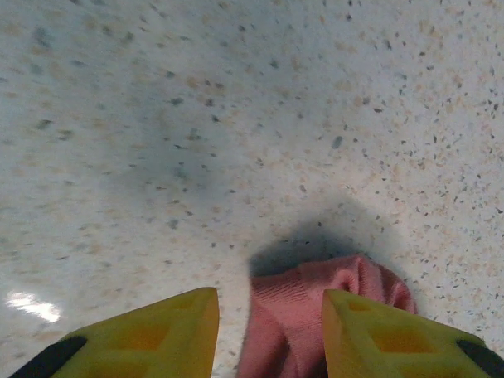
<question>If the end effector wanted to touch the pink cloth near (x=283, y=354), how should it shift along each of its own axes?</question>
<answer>0.6cm right, then 5.2cm down, then 2.2cm forward.</answer>
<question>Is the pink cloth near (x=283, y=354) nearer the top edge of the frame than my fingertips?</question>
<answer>No.</answer>
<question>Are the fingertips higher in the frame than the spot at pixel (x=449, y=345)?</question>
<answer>Yes.</answer>
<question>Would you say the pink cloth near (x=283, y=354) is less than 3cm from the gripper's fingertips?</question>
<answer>No.</answer>
